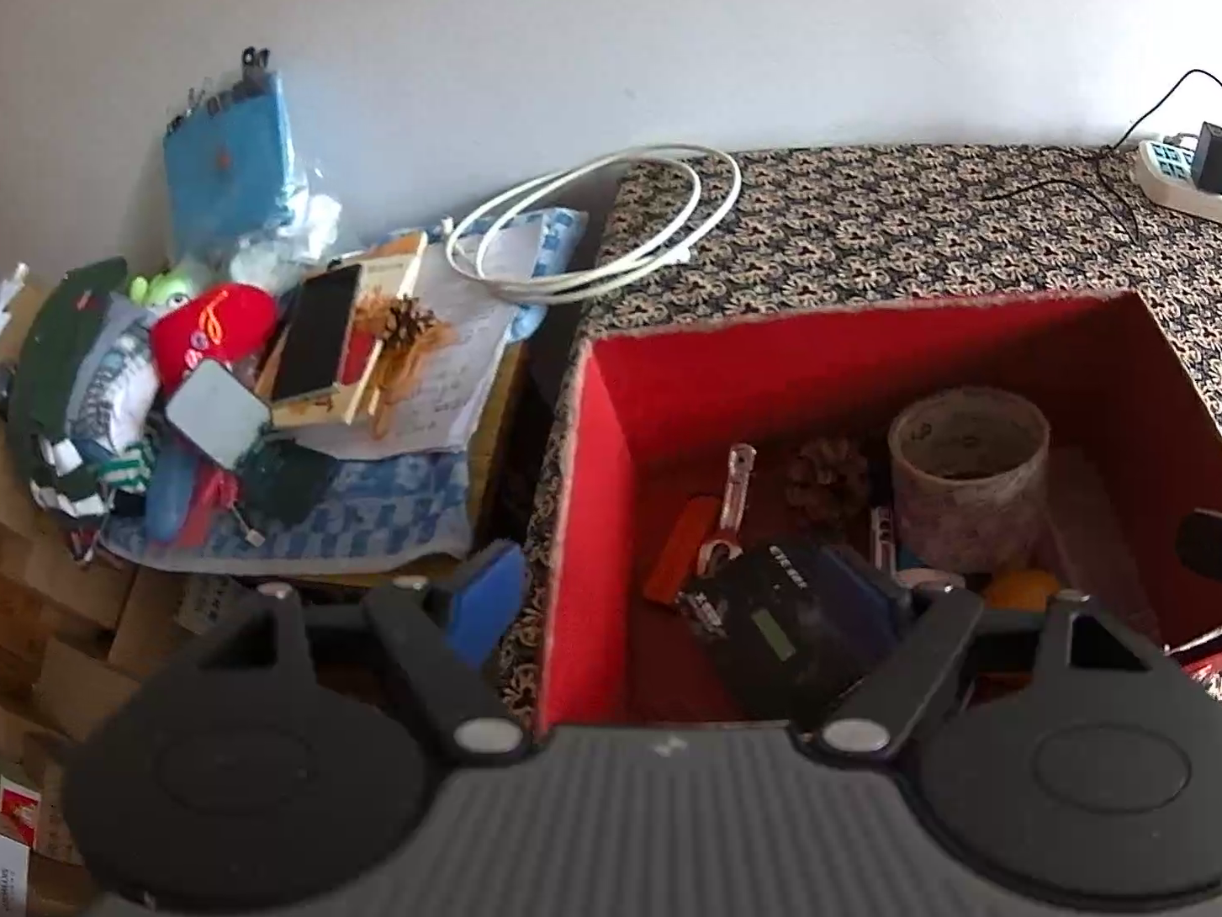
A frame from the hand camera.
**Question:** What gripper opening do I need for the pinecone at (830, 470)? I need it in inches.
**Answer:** 1.7 in.

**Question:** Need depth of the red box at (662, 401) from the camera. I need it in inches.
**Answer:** 12.6 in.

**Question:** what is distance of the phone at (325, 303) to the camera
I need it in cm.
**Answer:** 52.7 cm.

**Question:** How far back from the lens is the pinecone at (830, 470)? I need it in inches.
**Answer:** 12.6 in.

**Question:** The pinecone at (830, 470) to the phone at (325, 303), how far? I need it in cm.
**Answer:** 48.8 cm.

